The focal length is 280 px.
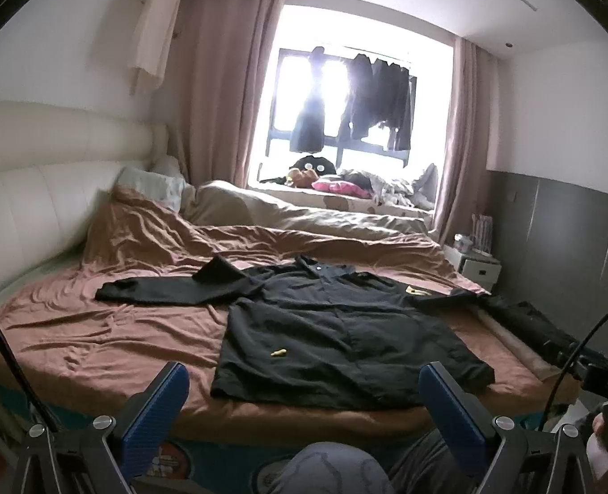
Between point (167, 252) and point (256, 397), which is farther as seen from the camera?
point (167, 252)

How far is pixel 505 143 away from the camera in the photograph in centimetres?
171.2

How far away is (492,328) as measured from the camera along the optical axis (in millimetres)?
622

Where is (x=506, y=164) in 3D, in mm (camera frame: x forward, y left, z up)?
(1718, -1628, 734)

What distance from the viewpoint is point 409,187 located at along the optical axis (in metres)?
2.248

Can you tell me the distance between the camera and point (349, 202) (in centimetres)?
204.4

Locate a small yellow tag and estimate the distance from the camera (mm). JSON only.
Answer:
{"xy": [278, 352], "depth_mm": 478}

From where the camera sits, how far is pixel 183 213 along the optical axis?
4.405 ft

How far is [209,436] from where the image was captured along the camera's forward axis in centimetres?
32.0

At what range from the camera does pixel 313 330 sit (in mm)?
557

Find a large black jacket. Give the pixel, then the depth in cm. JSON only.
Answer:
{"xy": [344, 330], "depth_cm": 57.6}

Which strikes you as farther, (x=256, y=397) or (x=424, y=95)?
(x=424, y=95)

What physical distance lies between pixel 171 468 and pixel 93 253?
85.3 cm

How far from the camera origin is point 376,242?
4.111ft

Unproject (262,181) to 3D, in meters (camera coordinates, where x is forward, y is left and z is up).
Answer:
(2.306, 0.355, 0.567)

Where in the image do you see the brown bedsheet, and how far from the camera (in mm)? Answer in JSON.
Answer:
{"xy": [99, 330], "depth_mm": 467}

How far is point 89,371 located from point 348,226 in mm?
1304

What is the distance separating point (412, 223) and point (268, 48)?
5.141 ft

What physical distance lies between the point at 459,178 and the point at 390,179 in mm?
601

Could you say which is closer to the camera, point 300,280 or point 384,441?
point 384,441

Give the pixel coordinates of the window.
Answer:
[341,100]
